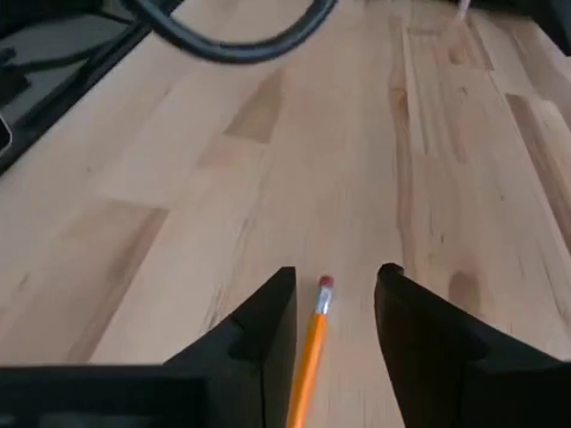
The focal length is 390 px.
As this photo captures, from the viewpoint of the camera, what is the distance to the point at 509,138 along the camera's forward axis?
27.8 centimetres

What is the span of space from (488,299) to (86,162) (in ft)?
0.745

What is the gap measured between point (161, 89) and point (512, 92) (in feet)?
0.957

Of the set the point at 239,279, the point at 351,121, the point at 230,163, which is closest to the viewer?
the point at 239,279

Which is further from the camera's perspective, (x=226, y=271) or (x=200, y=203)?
(x=200, y=203)

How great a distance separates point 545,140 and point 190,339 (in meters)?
0.284

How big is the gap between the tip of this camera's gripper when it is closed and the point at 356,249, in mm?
90

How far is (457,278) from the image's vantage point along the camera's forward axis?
188 mm

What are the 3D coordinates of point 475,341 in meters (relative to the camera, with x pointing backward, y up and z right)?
(-0.062, -0.021, 0.031)

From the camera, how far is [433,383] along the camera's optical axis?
6.6 cm

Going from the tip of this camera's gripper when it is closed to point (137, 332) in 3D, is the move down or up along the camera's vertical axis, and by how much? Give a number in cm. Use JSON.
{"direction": "down", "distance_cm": 2.9}

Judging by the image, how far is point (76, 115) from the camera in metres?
0.254

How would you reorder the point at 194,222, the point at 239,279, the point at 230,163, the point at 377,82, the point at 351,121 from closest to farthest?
the point at 239,279 → the point at 194,222 → the point at 230,163 → the point at 351,121 → the point at 377,82

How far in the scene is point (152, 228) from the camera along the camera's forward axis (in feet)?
0.643

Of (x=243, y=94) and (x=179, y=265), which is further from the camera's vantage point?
(x=243, y=94)

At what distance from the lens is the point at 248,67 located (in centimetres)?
31.6

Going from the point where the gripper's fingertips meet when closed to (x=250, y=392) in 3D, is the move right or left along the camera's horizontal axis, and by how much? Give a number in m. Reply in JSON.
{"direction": "left", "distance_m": 0.021}

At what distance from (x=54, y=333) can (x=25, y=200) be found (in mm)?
82

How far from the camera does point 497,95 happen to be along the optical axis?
12.61 inches

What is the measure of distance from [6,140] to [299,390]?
7.63 inches

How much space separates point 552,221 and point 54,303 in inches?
10.38

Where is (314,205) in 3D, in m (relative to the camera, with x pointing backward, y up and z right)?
(-0.216, 0.005, 0.017)

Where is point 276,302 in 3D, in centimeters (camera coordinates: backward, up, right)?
(-8.0, -1.8, -0.2)

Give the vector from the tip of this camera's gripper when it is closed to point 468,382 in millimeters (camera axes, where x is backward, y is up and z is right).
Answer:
(53, -6, 11)

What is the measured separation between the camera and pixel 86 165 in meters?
0.223

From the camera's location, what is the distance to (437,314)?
0.072 m

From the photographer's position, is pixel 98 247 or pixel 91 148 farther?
pixel 91 148
